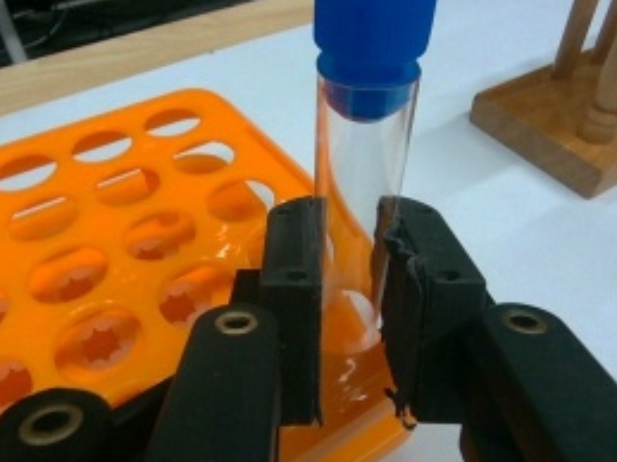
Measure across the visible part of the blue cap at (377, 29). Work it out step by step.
Actual size: about 1.2 cm
Edges: (315, 29), (429, 29)
Size in pixels = 429 - 315 = 114 px
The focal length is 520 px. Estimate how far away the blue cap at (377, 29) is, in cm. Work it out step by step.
Depth = focal length * actual size / size in pixels = 520 * 1.2 / 114 = 5.5 cm
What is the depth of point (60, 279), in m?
0.118
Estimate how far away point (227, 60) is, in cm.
29.1
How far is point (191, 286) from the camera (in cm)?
11.6
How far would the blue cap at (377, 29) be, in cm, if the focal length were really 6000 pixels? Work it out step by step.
Depth = focal length * actual size / size in pixels = 6000 * 1.2 / 114 = 63.2 cm
